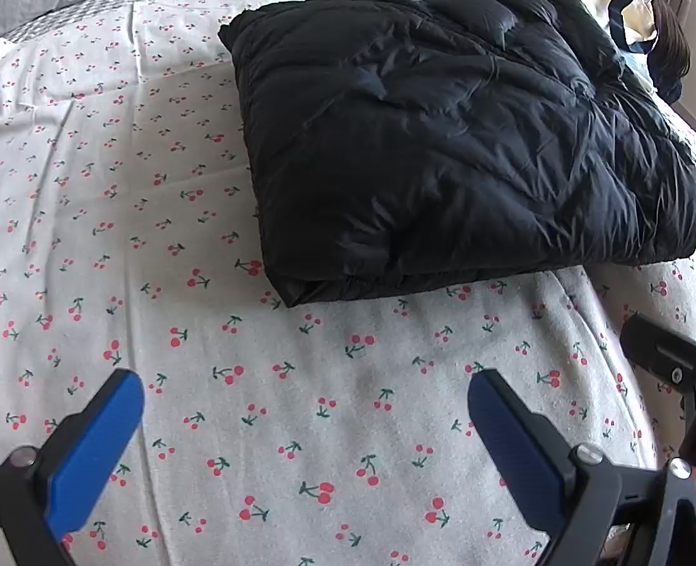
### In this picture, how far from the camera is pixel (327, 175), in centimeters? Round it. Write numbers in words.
sixteen centimetres

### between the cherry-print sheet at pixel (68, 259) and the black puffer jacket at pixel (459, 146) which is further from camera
the cherry-print sheet

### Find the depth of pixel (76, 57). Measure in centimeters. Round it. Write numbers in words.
thirty-four centimetres

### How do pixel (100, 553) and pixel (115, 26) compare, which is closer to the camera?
pixel (100, 553)

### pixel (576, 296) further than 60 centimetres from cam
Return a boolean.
false

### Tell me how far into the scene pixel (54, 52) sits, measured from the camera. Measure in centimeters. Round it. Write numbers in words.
thirty-two centimetres

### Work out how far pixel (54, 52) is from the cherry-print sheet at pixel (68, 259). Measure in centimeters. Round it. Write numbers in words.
thirty-five centimetres

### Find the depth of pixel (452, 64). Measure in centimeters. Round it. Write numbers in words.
seventeen centimetres

